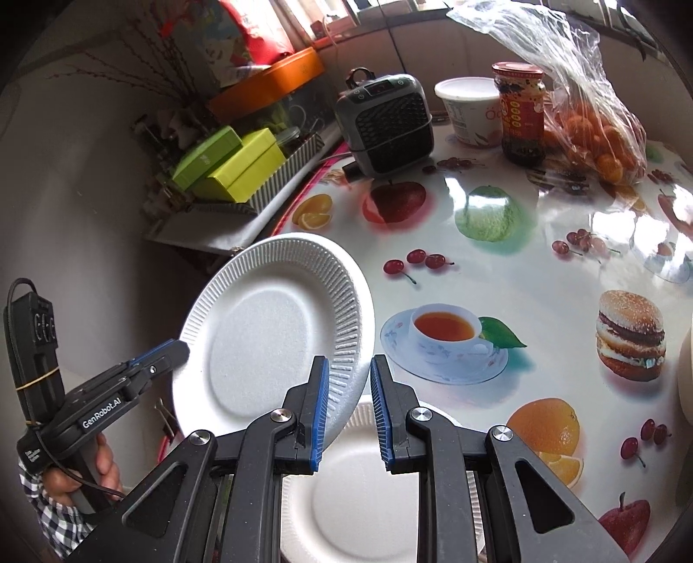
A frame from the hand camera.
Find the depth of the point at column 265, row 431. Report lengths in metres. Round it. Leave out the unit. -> 0.07
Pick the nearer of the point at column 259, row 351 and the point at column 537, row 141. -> point at column 259, row 351
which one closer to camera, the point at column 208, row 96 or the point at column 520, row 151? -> point at column 520, row 151
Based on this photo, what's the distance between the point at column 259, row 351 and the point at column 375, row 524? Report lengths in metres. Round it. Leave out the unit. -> 0.16
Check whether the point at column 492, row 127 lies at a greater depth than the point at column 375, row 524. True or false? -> True
